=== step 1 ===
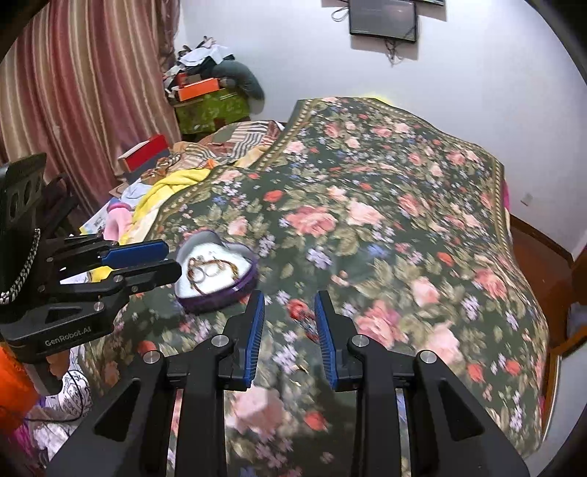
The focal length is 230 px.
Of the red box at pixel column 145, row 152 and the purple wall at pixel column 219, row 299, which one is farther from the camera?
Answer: the red box
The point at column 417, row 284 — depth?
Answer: 0.216 meters
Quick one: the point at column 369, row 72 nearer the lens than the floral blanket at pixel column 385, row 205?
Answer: no
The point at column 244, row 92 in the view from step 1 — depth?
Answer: 1.484 meters
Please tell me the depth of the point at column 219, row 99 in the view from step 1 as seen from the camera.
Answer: 1.348 meters
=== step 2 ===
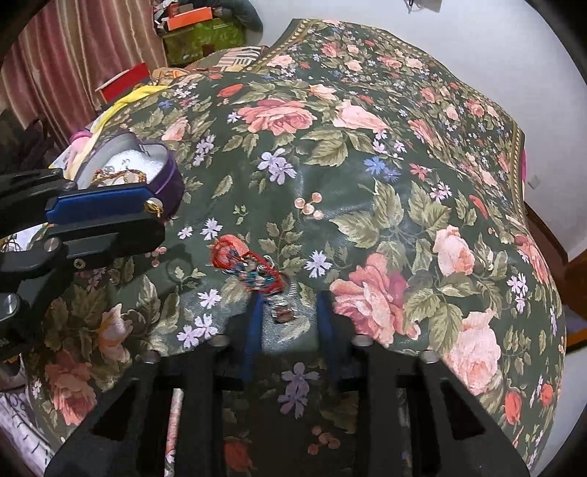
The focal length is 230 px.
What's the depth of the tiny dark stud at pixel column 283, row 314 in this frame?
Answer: 0.122 meters
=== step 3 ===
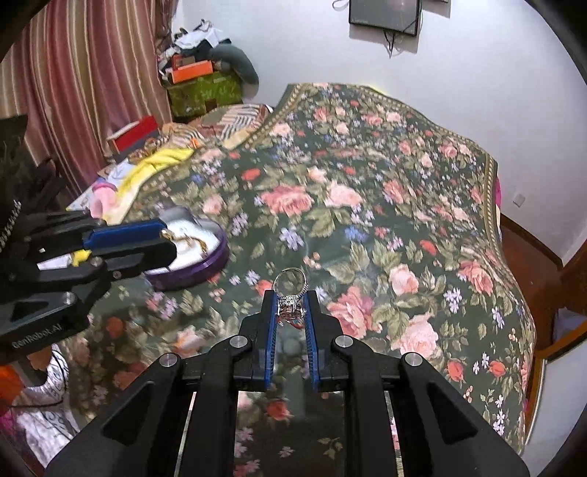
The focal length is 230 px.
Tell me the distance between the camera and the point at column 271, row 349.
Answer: 0.078 meters
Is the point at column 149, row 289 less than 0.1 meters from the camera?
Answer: no
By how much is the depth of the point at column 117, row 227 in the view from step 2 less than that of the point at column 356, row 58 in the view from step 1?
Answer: 0.941 meters
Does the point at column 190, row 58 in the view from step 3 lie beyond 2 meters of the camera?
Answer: no
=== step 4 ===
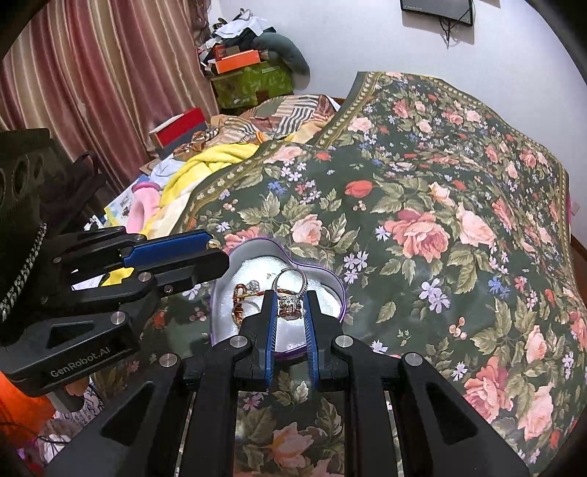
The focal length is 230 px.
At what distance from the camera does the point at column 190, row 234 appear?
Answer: 0.132 meters
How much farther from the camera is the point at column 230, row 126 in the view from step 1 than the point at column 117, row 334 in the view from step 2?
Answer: 1.012 meters
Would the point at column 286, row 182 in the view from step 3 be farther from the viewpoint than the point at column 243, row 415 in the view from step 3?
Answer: yes
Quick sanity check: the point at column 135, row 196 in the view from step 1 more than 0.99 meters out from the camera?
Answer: no
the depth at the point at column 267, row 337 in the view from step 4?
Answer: 0.083 meters
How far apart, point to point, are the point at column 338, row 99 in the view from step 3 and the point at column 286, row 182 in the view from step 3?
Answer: 0.496 meters
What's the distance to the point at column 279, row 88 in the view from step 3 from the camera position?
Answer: 1.414 meters
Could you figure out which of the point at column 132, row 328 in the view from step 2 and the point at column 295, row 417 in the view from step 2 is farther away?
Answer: the point at column 132, row 328 in the view from step 2
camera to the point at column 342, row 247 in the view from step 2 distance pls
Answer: 0.129 meters
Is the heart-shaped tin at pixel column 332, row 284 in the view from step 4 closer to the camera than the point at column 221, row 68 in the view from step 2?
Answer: yes
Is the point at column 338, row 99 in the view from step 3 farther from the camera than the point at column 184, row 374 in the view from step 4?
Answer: yes
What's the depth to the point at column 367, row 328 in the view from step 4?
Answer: 0.160 meters
